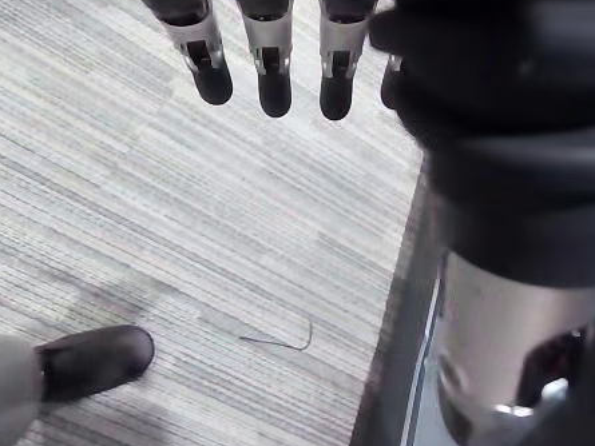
Out of the surface at x=360, y=401 and the surface at x=110, y=399, which one is the farther away?
[A] the surface at x=360, y=401
[B] the surface at x=110, y=399
Answer:
A
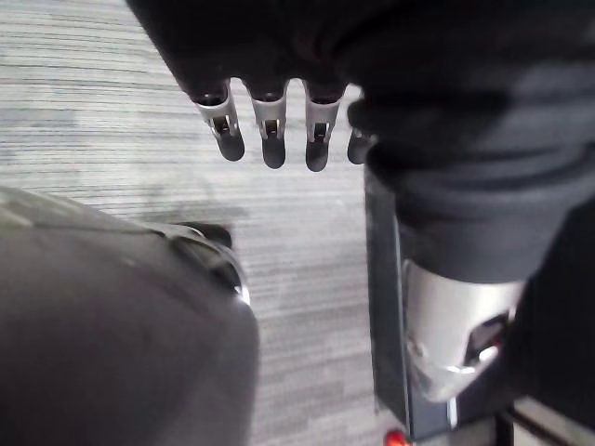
Out of the surface at x=323, y=20 and the surface at x=290, y=240, which one is the farther away?
[A] the surface at x=290, y=240
[B] the surface at x=323, y=20
Answer:
A
